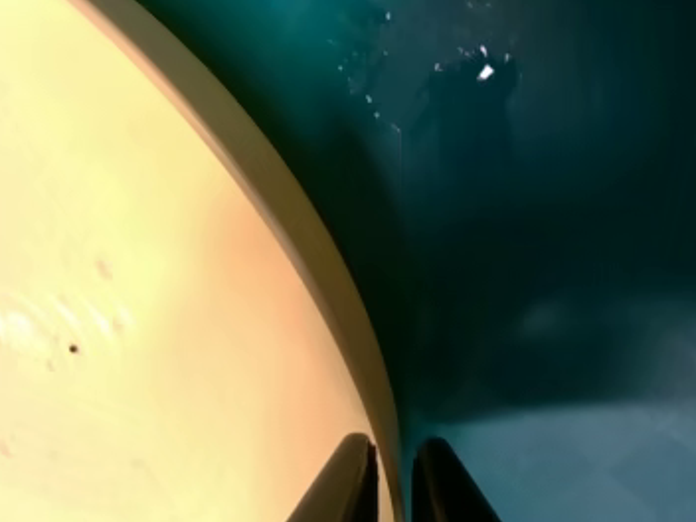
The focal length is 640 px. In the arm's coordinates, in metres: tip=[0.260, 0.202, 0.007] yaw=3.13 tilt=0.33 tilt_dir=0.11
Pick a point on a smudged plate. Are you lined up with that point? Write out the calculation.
Smudged plate: pixel (74, 372)
Where the gripper would land: (421, 401)
Offset right in the image ≈ -0.070 m
Offset up in the image ≈ -0.008 m (measured parallel to the ground, though from here the point appears above the landing spot)
Image right, in the arm's axes = (cos(yaw), sin(yaw)) = (cos(3.13), sin(3.13)) = (-1.000, 0.012)
Image up, in the arm's axes = (-sin(yaw), cos(yaw)) = (-0.012, -1.000)
Move = offset right × image right + offset up × image up = -0.070 × (-1.000, 0.012) + (-0.008) × (-0.012, -1.000) = (0.070, 0.007) m
Goal = tip + move = (0.260, 0.202) + (0.070, 0.007) = (0.330, 0.209) m
Distance to move = √(0.070² + 0.007²) = 0.070 m
Lined up (within 0.02 m)? 0.070 ≥ 0.02, so no
